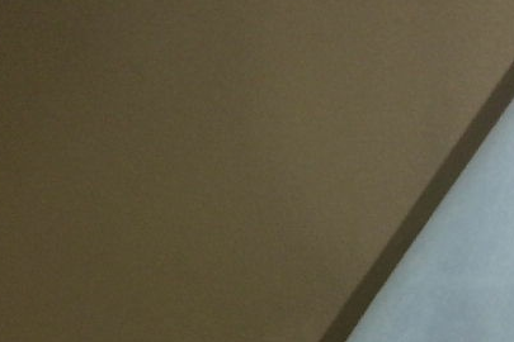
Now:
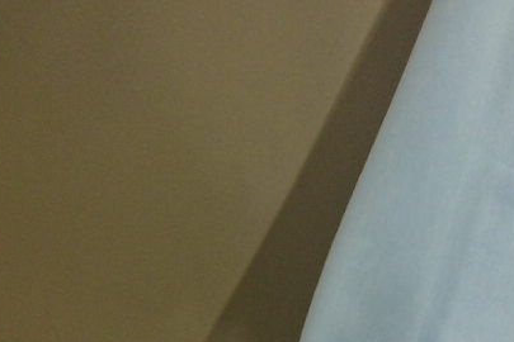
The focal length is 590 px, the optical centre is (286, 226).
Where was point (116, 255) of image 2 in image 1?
[202, 318]
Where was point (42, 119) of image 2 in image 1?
[139, 154]
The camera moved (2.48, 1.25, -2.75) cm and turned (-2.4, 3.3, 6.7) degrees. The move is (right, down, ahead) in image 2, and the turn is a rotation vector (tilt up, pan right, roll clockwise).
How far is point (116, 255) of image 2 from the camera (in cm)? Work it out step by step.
In image 1: (202, 318)
Lens distortion: small
Corrected for the turn = (202, 318) rotated by (2.4, -3.3, -6.7) degrees = (178, 305)
Shift in x = 178 - 116 = 62 px
Pixels from centre = 178 - 286 = -108 px
Depth = (focal length · move right - pixels from centre · move ahead) / shift = (590 · 2.48 - (-108) · (-2.75)) / 62 = (1463.2 - 297) / 62 = 1166.2 / 62 = 18.8 cm
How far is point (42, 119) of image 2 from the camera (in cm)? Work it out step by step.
In image 1: (139, 154)
Lens distortion: small
Corrected for the turn = (139, 154) rotated by (2.4, -3.3, -6.7) degrees = (92, 148)
Shift in x = 92 - 42 = 50 px
Pixels from centre = 92 - 286 = -194 px
Depth = (focal length · move right - pixels from centre · move ahead) / shift = (590 · 2.48 - (-194) · (-2.75)) / 50 = (1463.2 - 533.5) / 50 = 929.7 / 50 = 18.6 cm
